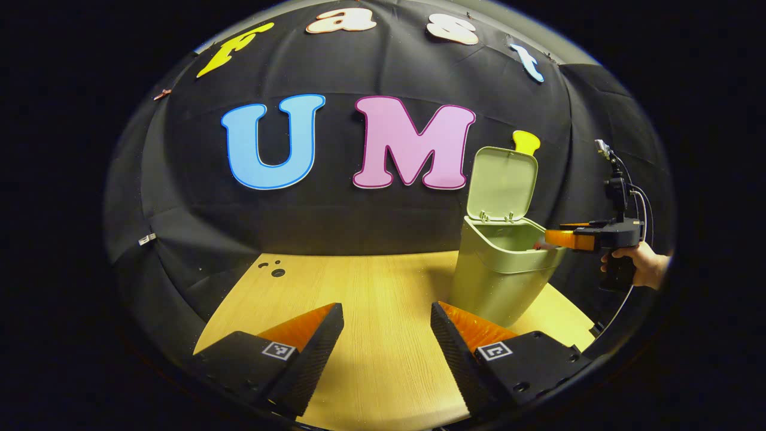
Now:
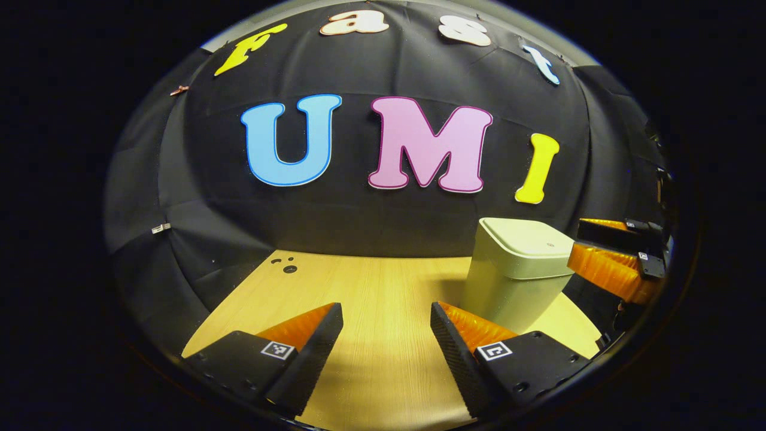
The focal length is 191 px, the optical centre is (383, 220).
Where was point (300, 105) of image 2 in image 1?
[283, 106]
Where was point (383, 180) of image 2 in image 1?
[368, 180]
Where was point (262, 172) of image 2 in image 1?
[244, 176]
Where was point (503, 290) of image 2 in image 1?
[491, 284]
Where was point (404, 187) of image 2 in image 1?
[389, 186]
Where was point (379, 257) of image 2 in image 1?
[365, 255]
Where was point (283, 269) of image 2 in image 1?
[272, 273]
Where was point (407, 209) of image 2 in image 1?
[392, 207]
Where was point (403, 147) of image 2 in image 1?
[387, 146]
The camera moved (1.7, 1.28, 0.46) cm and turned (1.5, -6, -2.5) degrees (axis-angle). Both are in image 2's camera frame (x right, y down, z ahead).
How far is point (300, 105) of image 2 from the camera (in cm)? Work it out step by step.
Match in image 1: (283, 106)
Lens distortion: too large to triangulate
Depth ≈ 41.1 cm
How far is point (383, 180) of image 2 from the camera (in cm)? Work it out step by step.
Match in image 1: (368, 180)
Lens distortion: small
Corrected for the turn = (368, 180) rotated by (-1.5, 6, 2.5) degrees = (390, 185)
Parallax in x = 390 - 383 = 7 px, too small to triangulate
Depth ≈ 53.6 cm
